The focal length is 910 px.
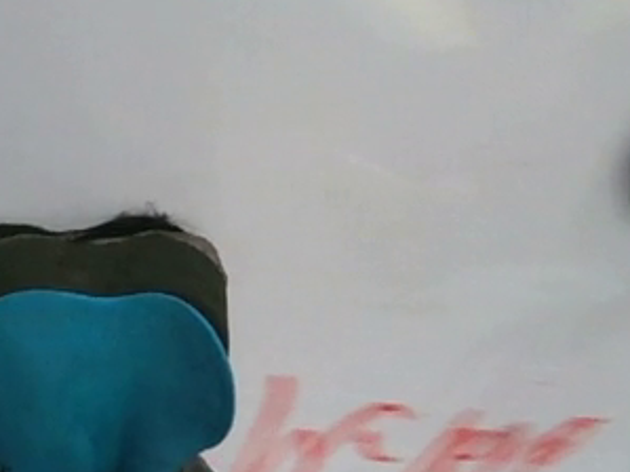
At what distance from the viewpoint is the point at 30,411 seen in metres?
0.104

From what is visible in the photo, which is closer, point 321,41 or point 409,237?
point 321,41

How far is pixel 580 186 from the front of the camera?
0.472 feet

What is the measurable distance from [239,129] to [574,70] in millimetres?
44

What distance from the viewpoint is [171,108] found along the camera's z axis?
10.8 cm

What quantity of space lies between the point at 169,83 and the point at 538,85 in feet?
0.161

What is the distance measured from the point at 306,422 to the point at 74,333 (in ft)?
0.194

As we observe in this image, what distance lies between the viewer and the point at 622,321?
16.2 cm

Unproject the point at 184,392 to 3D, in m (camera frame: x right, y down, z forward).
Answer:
(-0.016, 0.019, 0.109)

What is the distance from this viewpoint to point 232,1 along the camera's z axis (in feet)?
0.337

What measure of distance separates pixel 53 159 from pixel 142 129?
11mm

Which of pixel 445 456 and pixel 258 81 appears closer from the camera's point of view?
pixel 258 81

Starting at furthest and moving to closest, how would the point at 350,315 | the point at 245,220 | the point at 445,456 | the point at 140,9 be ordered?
1. the point at 445,456
2. the point at 350,315
3. the point at 245,220
4. the point at 140,9

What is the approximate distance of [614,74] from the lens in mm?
132

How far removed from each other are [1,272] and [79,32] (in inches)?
1.18

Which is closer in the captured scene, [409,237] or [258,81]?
[258,81]

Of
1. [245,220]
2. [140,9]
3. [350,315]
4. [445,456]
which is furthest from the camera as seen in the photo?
[445,456]

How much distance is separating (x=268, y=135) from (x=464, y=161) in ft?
0.101

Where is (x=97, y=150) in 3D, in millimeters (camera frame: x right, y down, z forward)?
(-26, -10, 108)

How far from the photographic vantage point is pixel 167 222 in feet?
0.386

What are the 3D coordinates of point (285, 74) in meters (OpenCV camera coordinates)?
(-0.004, -0.019, 0.112)

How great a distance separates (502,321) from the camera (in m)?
0.154

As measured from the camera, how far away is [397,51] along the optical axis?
0.116 m
